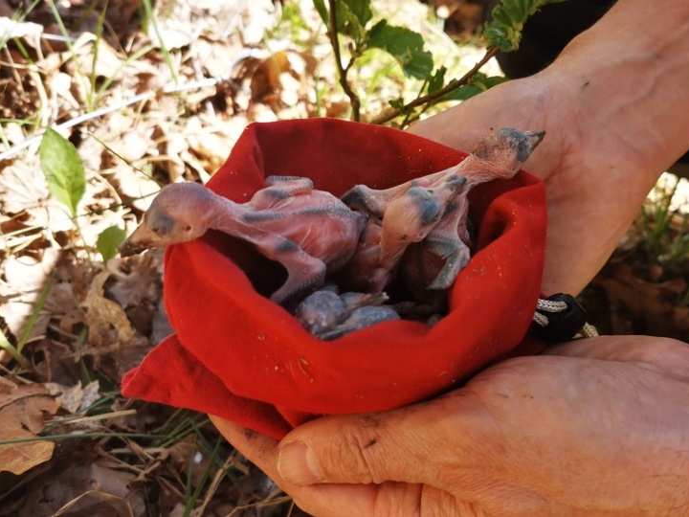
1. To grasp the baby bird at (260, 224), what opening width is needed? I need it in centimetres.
Maybe 4.4 cm.
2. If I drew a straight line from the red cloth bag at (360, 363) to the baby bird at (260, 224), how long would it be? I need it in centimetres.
My estimate is 6.5 cm.
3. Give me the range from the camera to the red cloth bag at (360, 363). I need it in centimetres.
About 34.1 cm.
